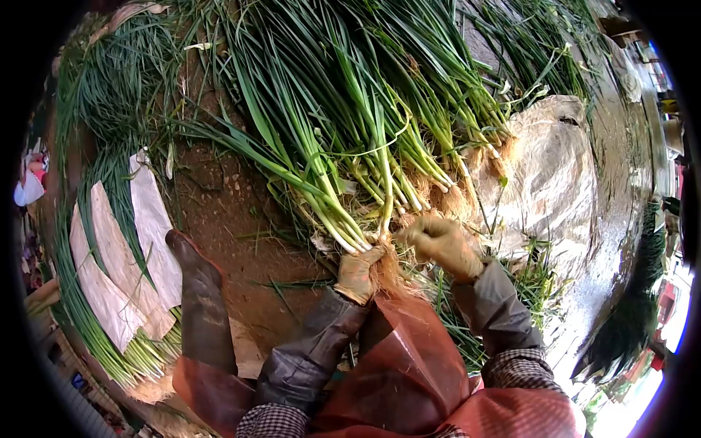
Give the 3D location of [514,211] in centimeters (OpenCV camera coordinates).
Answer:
(47.9, -2.5, 56.0)

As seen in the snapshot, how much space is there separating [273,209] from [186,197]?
29.4cm

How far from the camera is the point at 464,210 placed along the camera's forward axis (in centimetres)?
49.1

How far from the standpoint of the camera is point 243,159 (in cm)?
50.2

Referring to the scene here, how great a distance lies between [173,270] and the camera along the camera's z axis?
0.52 metres

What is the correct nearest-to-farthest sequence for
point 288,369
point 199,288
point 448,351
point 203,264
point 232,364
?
point 448,351, point 288,369, point 232,364, point 199,288, point 203,264

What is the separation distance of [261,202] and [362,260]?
1.027ft

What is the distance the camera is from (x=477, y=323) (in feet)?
0.97

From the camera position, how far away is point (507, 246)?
0.57m

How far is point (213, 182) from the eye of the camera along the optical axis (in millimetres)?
518

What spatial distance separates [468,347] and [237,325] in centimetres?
77.1

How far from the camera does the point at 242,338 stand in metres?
0.61

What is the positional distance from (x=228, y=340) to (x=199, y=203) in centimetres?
37.8

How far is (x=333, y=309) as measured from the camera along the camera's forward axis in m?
0.33

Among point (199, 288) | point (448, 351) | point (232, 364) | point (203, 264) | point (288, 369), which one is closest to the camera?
point (448, 351)

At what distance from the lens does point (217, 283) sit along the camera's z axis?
52.3 cm

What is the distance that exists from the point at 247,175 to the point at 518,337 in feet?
2.19

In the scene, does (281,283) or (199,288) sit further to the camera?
(281,283)

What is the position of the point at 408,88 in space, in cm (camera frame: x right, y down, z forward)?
(12.3, -31.5, 46.0)

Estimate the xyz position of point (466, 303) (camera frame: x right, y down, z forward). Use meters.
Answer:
(0.169, 0.129, 0.300)

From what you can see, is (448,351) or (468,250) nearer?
(448,351)

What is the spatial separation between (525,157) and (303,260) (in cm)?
72.6
